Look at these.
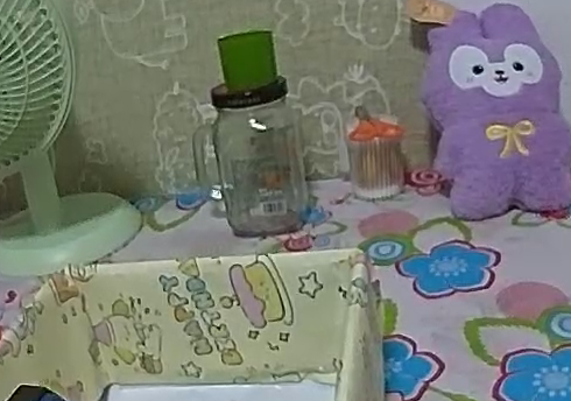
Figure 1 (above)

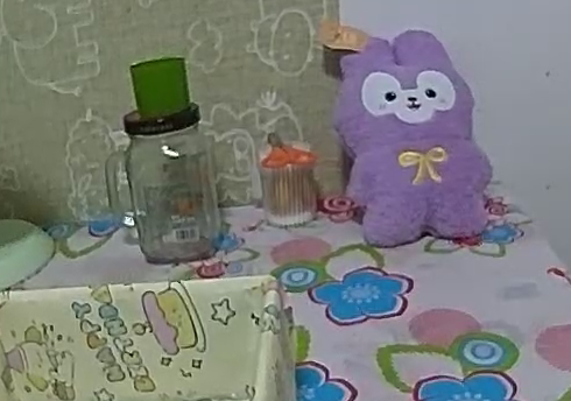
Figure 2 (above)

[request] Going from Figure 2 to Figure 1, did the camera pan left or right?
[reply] Left.
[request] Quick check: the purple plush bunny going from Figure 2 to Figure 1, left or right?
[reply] Right.
